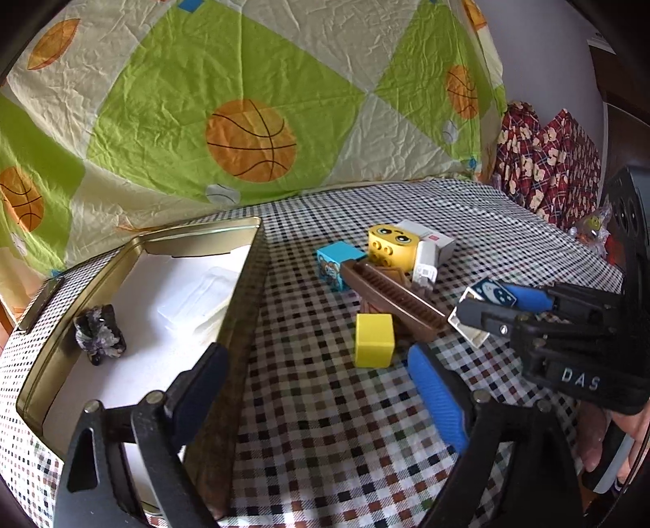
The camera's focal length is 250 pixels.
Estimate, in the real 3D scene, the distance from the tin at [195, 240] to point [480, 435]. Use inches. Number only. 13.0
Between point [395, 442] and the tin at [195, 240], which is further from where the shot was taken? tin at [195, 240]
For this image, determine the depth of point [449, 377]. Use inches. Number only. 3.0
